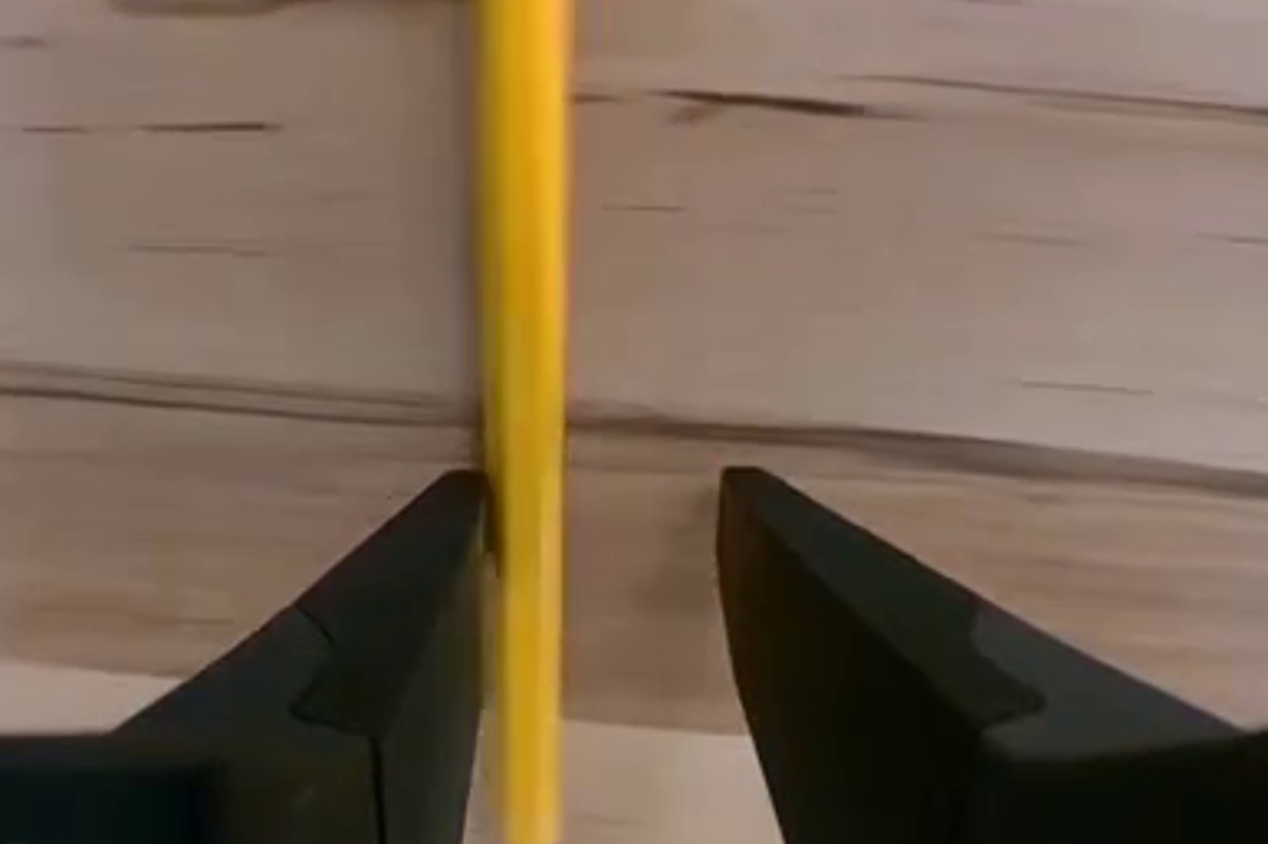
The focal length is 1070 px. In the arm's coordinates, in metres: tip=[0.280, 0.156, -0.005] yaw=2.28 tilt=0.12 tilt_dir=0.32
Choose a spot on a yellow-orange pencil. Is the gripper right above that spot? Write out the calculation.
Yellow-orange pencil: pixel (537, 297)
Spot straight below the gripper: (617, 483)
Error right in the picture ≈ -0.008 m
Error up in the picture ≈ 0.024 m
Picture right, in the arm's axes = (cos(yaw), sin(yaw)) = (cos(2.28), sin(2.28)) = (-0.651, 0.759)
Picture up, in the arm's axes = (-sin(yaw), cos(yaw)) = (-0.759, -0.651)
Move = error right × picture right + error up × picture up = -0.008 × (-0.651, 0.759) + 0.024 × (-0.759, -0.651) = (-0.013, -0.022) m
Target = tip + move = (0.280, 0.156) + (-0.013, -0.022) = (0.267, 0.134) m
Length of the move = √((-0.013)² + (-0.022)²) = 0.026 m
Lined up (within 0.02 m)? 0.026 ≥ 0.02, so no
